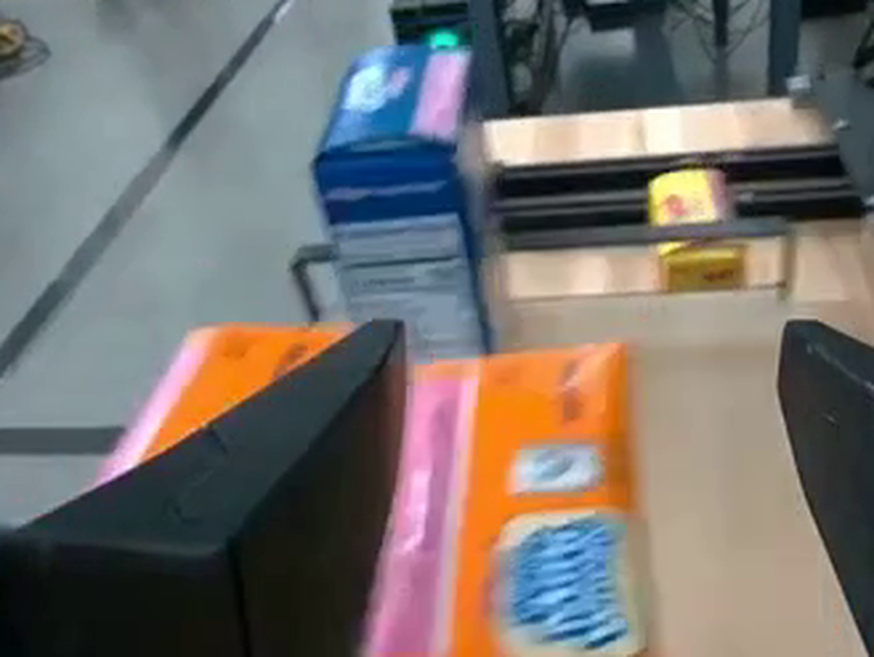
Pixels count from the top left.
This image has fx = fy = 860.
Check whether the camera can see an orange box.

Yes

